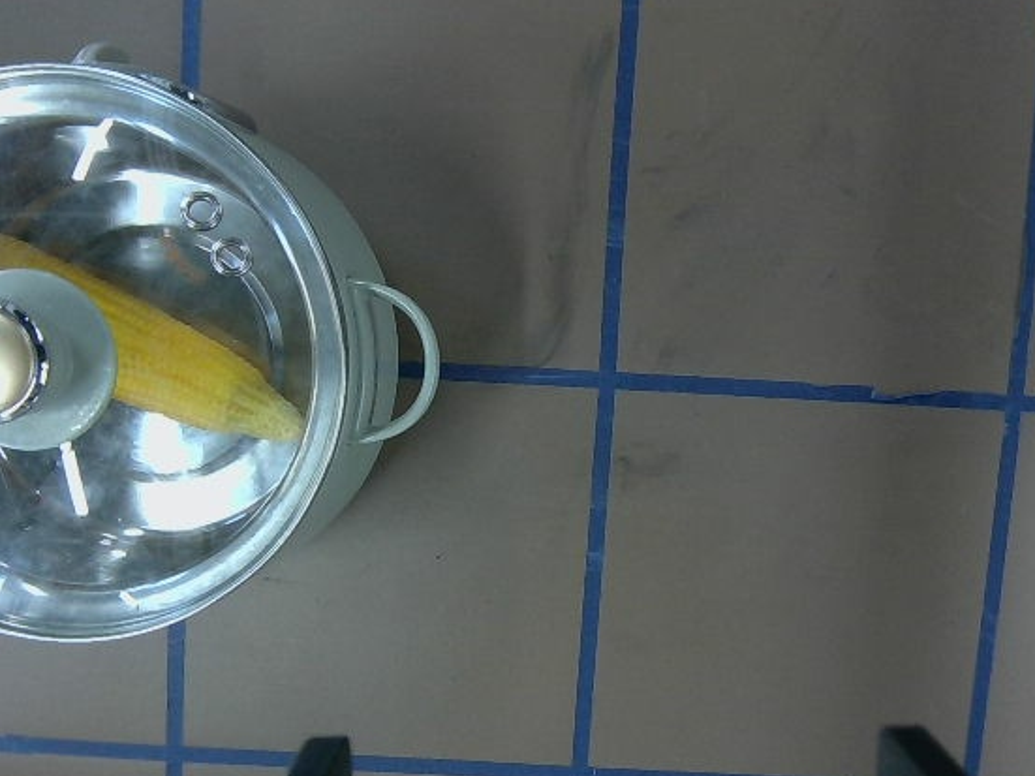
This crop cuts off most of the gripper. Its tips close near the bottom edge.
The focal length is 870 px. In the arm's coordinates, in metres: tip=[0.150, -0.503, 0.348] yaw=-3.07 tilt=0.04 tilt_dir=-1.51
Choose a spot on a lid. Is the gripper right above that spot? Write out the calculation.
Lid: at (139, 419)
Where the gripper would land: (566, 499)
Error right in the image ≈ -0.203 m
Error up in the image ≈ 0.054 m
Image right, in the arm's axes = (cos(yaw), sin(yaw)) = (cos(-3.07), sin(-3.07)) = (-0.997, -0.072)
Image up, in the arm's axes = (-sin(yaw), cos(yaw)) = (0.072, -0.997)
Move = error right * image right + error up * image up = -0.203 * (-0.997, -0.072) + 0.054 * (0.072, -0.997) = (0.206, -0.039) m
Goal = tip + move = (0.150, -0.503) + (0.206, -0.039) = (0.356, -0.542) m
Distance to move = sqrt(0.206^2 + (-0.039)^2) = 0.210 m
Lined up (within 0.02 m)? 0.210 >= 0.02, so no
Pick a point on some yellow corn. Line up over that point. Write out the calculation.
Yellow corn: at (177, 372)
Where the gripper would land: (566, 499)
Error right in the image ≈ -0.184 m
Error up in the image ≈ 0.075 m
Image right, in the arm's axes = (cos(yaw), sin(yaw)) = (cos(-3.07), sin(-3.07)) = (-0.997, -0.072)
Image up, in the arm's axes = (-sin(yaw), cos(yaw)) = (0.072, -0.997)
Move = error right * image right + error up * image up = -0.184 * (-0.997, -0.072) + 0.075 * (0.072, -0.997) = (0.189, -0.062) m
Goal = tip + move = (0.150, -0.503) + (0.189, -0.062) = (0.339, -0.565) m
Distance to move = sqrt(0.189^2 + (-0.062)^2) = 0.199 m
Lined up already (within 0.02 m)? 0.199 >= 0.02, so no
